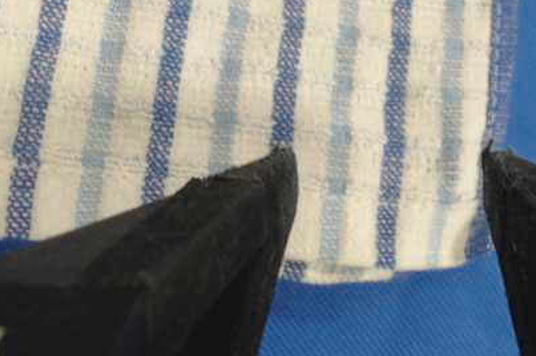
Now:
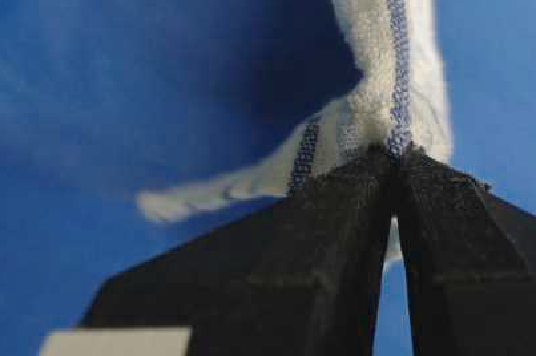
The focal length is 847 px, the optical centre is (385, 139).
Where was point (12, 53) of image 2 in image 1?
out of view
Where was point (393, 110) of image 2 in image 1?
moved
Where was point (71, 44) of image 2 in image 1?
out of view
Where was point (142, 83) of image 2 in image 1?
out of view
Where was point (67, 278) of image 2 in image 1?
out of view
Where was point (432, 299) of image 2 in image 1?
on the gripper
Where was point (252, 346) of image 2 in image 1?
on the gripper
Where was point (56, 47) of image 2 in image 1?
out of view
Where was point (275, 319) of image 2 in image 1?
on the gripper
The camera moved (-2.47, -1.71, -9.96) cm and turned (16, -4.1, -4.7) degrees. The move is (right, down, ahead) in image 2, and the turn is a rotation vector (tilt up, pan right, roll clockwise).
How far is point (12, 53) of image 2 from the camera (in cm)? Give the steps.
In image 1: out of view, so can't triangulate
Estimated depth ≈ 29.9 cm
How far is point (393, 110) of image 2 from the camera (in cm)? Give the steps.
In image 1: it moved, so can't triangulate
Estimated depth ≈ 14.9 cm
